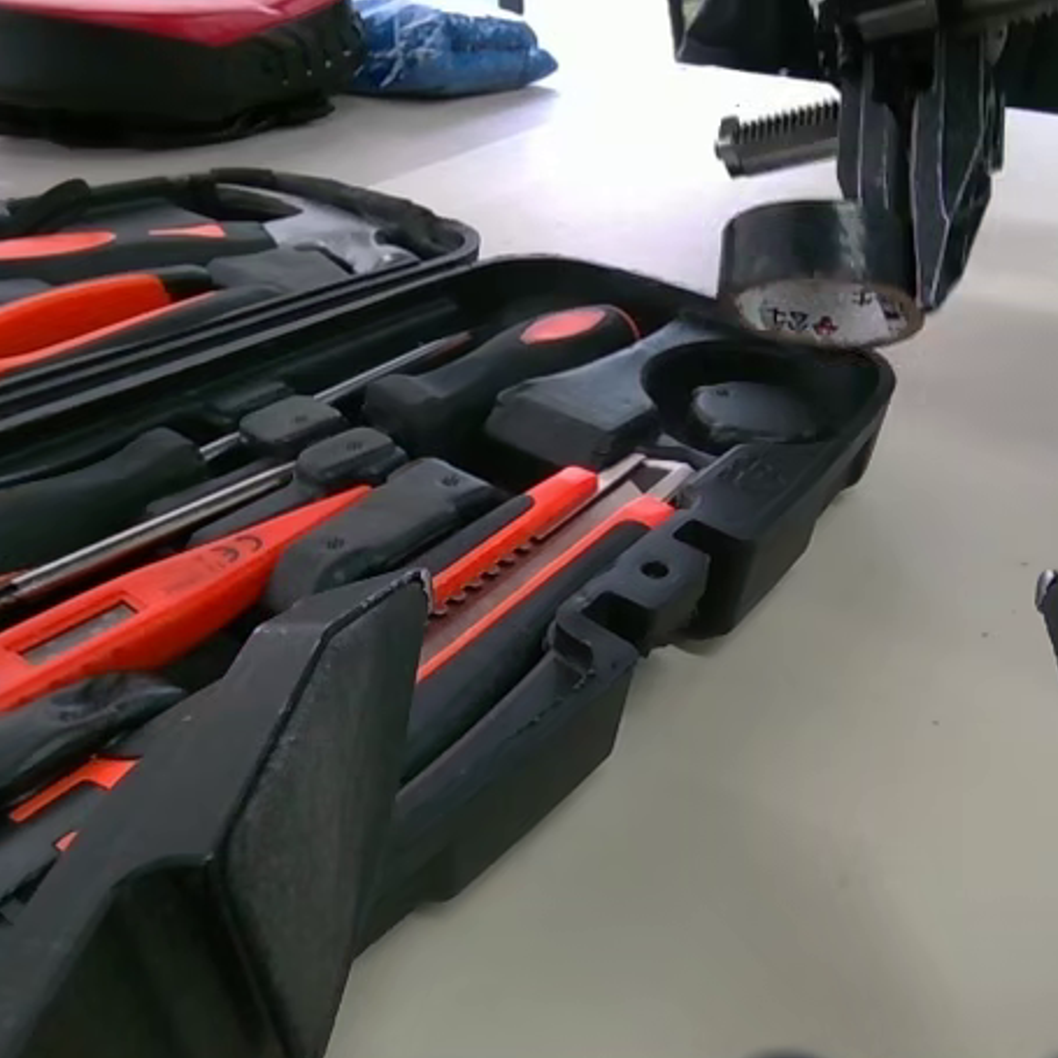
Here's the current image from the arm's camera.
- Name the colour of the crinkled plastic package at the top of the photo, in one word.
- Blue
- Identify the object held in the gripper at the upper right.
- It is a roll of black tape.
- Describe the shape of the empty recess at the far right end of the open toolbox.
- Round, like a shallow cylinder
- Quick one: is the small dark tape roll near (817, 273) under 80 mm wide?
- yes
